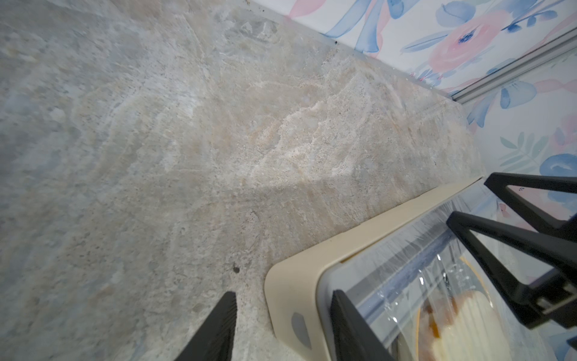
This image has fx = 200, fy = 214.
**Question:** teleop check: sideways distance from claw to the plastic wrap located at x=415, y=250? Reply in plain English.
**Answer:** About 9.3 cm right.

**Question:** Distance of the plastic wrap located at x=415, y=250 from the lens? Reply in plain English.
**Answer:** Approximately 14.4 cm.

